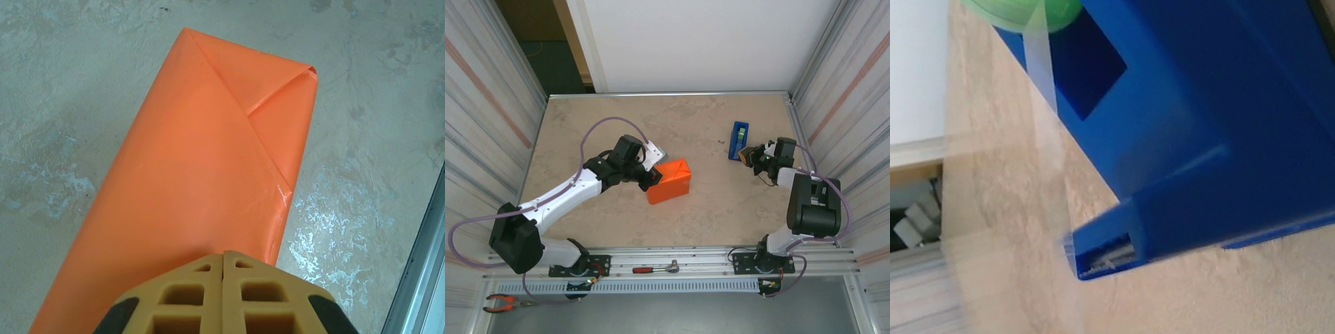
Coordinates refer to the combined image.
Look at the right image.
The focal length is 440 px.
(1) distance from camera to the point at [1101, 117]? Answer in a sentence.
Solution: The depth is 120 mm.
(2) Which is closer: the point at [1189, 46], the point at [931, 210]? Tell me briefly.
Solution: the point at [1189, 46]
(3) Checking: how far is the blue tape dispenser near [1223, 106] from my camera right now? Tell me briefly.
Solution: 96 mm.
